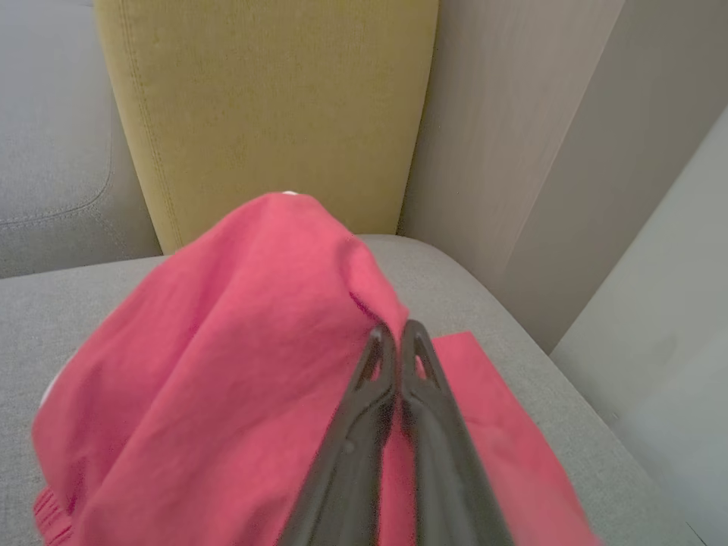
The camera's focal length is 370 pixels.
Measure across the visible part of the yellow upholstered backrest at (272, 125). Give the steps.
True size ≈ 28.8 cm
Edge pixels: (123, 125), (418, 125)
Apparent size = 418 − 123 = 295 px
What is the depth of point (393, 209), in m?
0.488
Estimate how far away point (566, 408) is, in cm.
27.3
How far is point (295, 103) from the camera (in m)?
0.342
